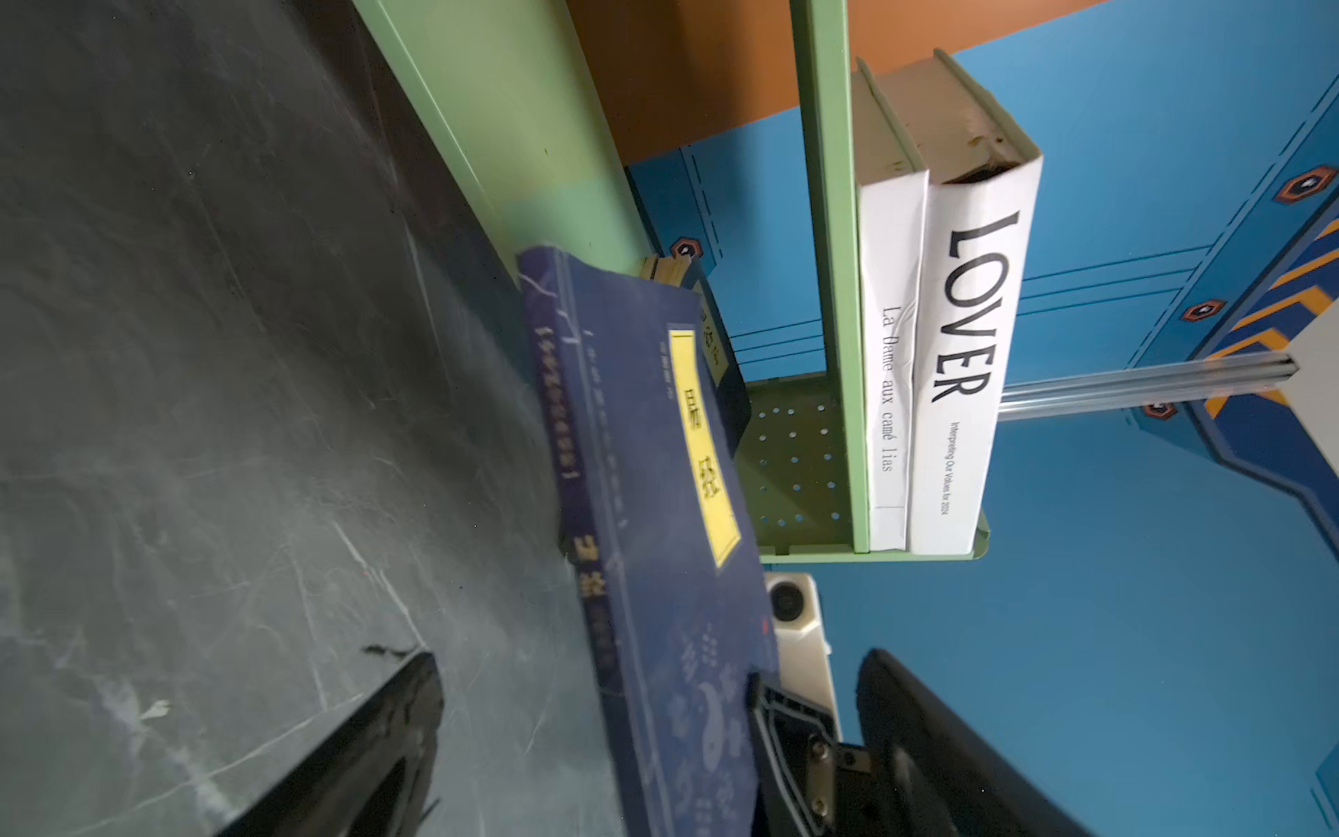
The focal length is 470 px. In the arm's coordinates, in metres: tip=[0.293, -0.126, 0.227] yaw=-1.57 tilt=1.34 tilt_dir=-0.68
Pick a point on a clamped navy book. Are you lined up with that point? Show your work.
Clamped navy book: pixel (653, 508)
Where the gripper would land if lowered straight down: (54, 659)
Offset right in the picture ~ 0.027 m
Offset up in the picture ~ 0.039 m
Picture right, in the arm's axes = (cos(yaw), sin(yaw)) = (cos(-1.57), sin(-1.57)) = (0.001, -1.000)
Picture up, in the arm's axes = (-sin(yaw), cos(yaw)) = (1.000, 0.001)
Move = offset right * picture right + offset up * picture up = 0.027 * (0.001, -1.000) + 0.039 * (1.000, 0.001) = (0.039, -0.027) m
Target = tip + move = (0.293, -0.126) + (0.039, -0.027) = (0.332, -0.153) m
Length of the move = sqrt(0.039**2 + (-0.027)**2) = 0.047 m
Lined up (within 0.02 m)? 0.047 >= 0.02, so no
